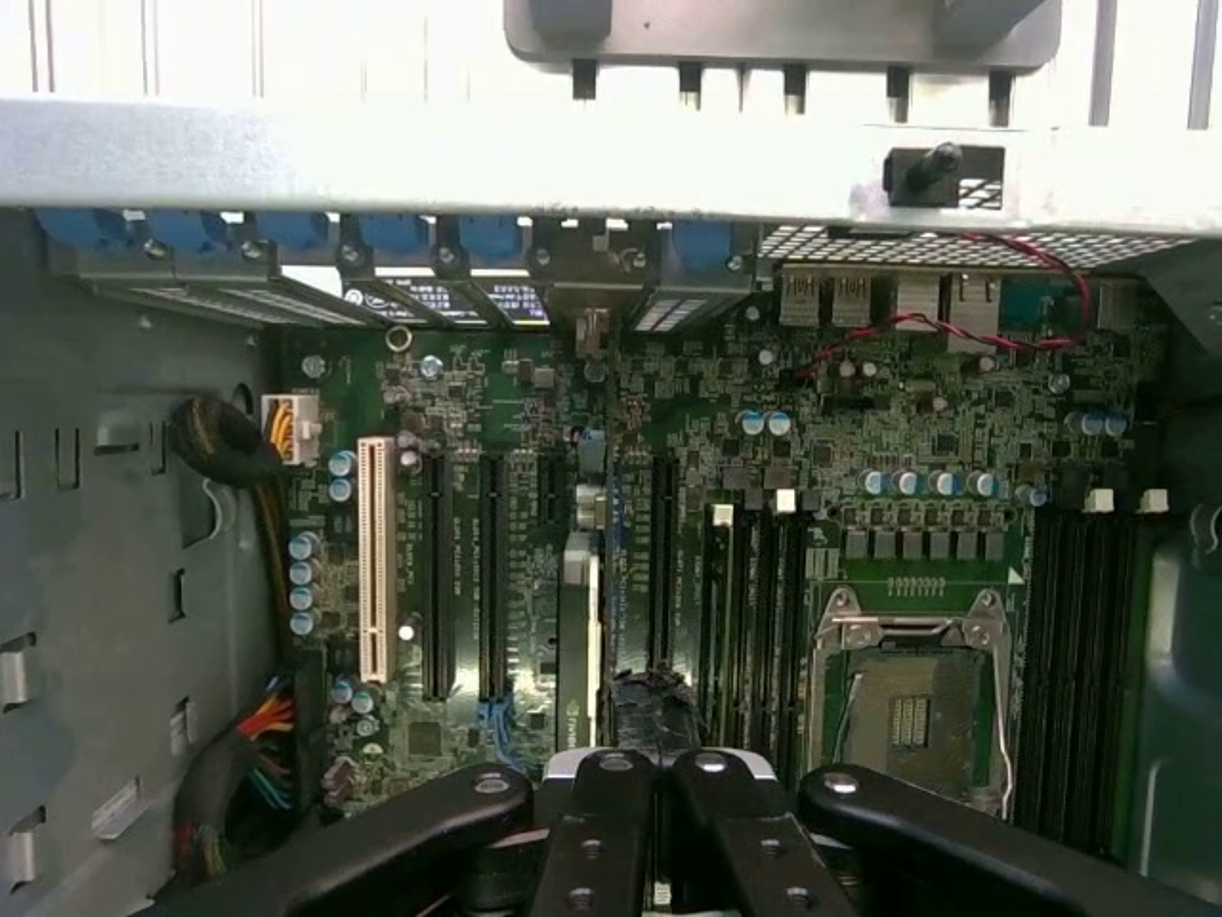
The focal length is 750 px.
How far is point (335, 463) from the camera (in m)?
0.264
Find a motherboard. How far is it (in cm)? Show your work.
Position in the image: (766, 516)
Edges: (289, 550), (1034, 557)
Size in the image = sqrt((1034 - 289)^2 + (557 - 550)^2) = 745 px
Actual size: about 27.3 cm
Depth = focal length * actual size / size in the image = 750 * 27.3 / 745 = 27.5 cm
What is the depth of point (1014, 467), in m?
0.277
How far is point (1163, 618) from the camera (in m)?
0.280
